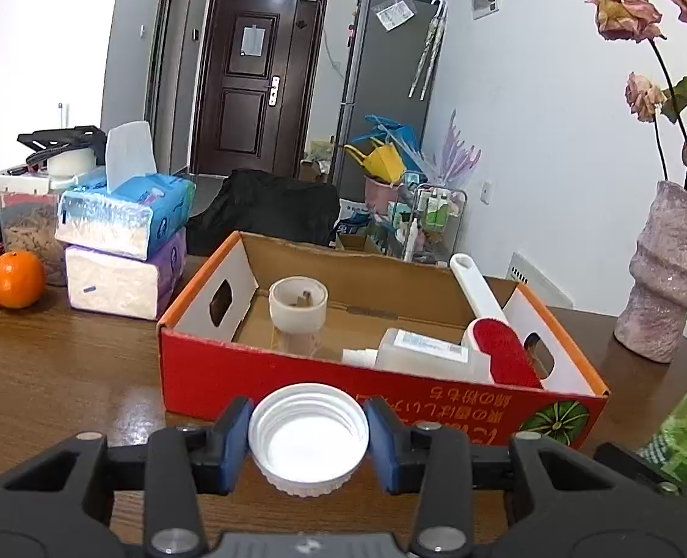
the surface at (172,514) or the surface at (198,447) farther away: the surface at (198,447)
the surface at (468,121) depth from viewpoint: 211.5 cm
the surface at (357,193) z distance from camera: 298.0 cm
